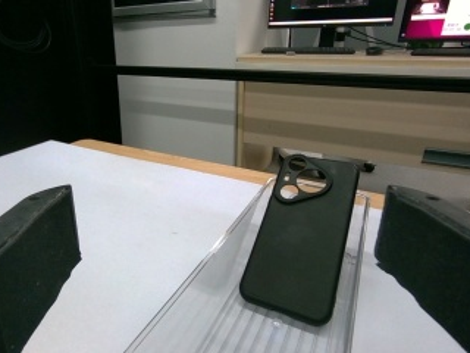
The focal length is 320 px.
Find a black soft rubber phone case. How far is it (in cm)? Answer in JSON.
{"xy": [290, 278], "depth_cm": 27.0}
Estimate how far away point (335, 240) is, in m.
0.280
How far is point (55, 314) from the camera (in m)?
0.273
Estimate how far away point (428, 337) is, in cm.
24.6
